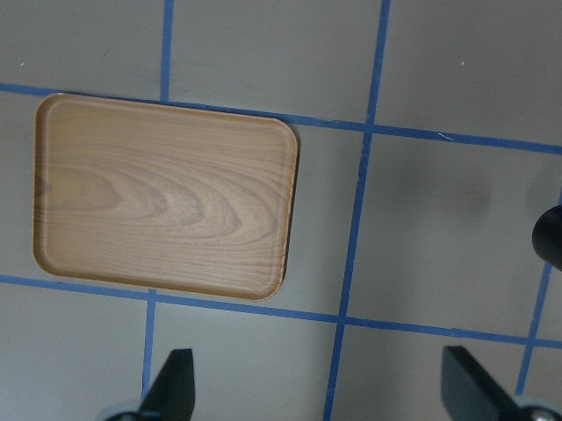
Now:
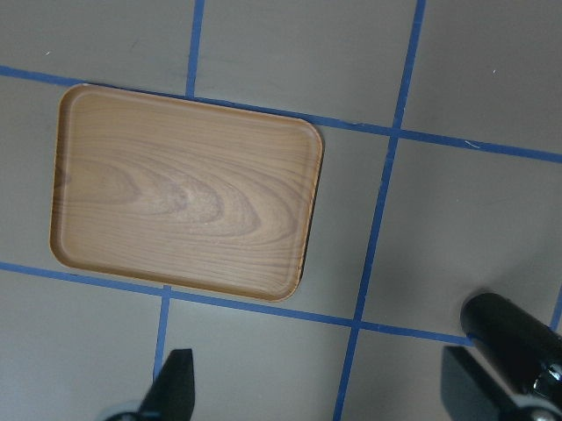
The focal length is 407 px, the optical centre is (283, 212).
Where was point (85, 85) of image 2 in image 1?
[60, 94]
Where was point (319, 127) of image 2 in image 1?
[293, 126]
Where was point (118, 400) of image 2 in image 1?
[108, 406]
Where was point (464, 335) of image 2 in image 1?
[449, 327]
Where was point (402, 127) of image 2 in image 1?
[375, 122]
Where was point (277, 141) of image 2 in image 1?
[253, 141]
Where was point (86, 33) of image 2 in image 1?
[59, 43]
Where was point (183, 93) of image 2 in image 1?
[158, 98]
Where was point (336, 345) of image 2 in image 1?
[323, 341]
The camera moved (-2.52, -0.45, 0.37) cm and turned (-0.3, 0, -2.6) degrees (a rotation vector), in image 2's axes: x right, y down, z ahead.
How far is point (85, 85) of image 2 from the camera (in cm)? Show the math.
In image 1: (60, 94)
Lens distortion: small
Corrected for the turn = (60, 94) rotated by (0.3, 0, 2.6) degrees = (65, 82)
Parallax in x = 65 - 85 = -20 px
Pixels from centre = 65 - 283 = -218 px
Depth = (focal length · move right - pixels from centre · move ahead) / parallax = (407 · (-2.52) - (-218) · 0.37) / (-20) = (-1025.64 - (-80.66)) / (-20) = -944.98 / (-20) = 47.2 cm
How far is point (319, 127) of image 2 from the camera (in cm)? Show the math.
In image 1: (293, 126)
Lens distortion: small
Corrected for the turn = (293, 126) rotated by (0.3, 0, 2.6) degrees = (297, 124)
Parallax in x = 297 - 319 = -22 px
Pixels from centre = 297 - 283 = 14 px
Depth = (focal length · move right - pixels from centre · move ahead) / parallax = (407 · (-2.52) - 14 · 0.37) / (-22) = (-1025.64 - 5.18) / (-22) = -1030.82 / (-22) = 46.9 cm
